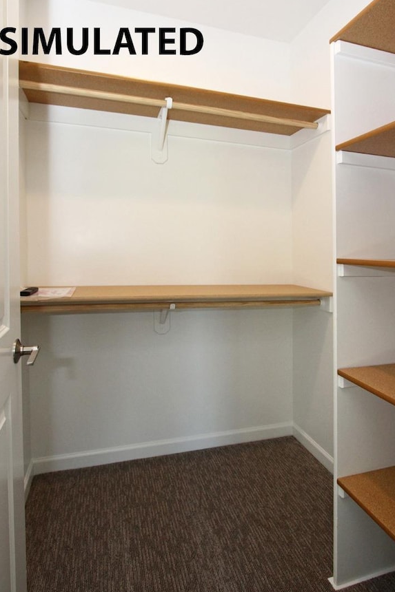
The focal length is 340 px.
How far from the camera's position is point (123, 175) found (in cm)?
202

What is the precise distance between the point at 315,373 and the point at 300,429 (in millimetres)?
447

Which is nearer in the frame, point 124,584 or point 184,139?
point 124,584

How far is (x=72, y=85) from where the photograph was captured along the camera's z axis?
1635 mm

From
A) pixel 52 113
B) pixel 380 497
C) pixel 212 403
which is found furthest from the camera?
pixel 212 403

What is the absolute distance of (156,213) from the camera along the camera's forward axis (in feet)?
6.84

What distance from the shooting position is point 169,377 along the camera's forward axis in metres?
2.17

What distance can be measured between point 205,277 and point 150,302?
0.55 m

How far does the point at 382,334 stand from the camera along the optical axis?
133 centimetres

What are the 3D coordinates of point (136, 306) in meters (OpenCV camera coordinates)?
(-0.31, 0.06, 1.71)

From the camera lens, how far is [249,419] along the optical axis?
2324 mm

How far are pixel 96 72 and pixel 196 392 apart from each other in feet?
5.96

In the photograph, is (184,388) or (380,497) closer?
(380,497)

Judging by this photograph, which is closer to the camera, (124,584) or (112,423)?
(124,584)

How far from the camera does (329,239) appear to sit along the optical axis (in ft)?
6.50

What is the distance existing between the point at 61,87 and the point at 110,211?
25.1 inches

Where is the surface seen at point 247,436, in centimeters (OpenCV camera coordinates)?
(34, 97, 231)

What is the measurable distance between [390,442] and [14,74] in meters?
1.81

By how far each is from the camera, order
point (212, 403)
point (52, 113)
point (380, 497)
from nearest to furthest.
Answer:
1. point (380, 497)
2. point (52, 113)
3. point (212, 403)

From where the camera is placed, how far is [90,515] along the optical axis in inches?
64.9

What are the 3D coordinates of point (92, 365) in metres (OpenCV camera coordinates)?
(-0.63, 0.42, 2.03)

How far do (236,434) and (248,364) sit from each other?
484mm

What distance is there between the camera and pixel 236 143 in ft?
7.21
